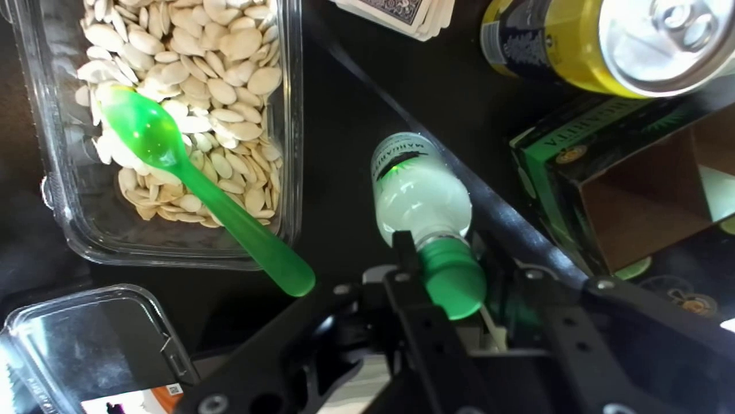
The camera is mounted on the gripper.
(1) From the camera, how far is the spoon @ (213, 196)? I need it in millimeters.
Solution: 240
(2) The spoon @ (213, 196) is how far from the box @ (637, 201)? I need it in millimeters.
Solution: 247
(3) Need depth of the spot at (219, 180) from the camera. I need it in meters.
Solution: 0.26
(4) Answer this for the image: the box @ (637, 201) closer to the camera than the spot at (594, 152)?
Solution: no
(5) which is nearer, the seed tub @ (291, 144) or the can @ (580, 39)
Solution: can
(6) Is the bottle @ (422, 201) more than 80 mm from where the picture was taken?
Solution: yes
